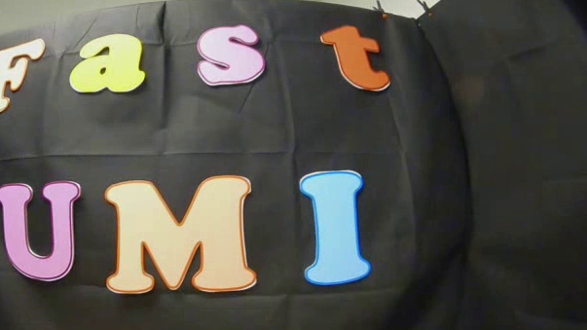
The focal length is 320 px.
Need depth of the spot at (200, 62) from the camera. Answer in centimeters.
81.2 cm
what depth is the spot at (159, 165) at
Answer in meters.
0.682 m
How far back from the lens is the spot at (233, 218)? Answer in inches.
26.5 in
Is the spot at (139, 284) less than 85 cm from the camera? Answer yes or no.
Yes
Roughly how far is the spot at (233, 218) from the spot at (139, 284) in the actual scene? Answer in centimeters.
26.7 cm
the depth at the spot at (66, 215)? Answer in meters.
0.597 m
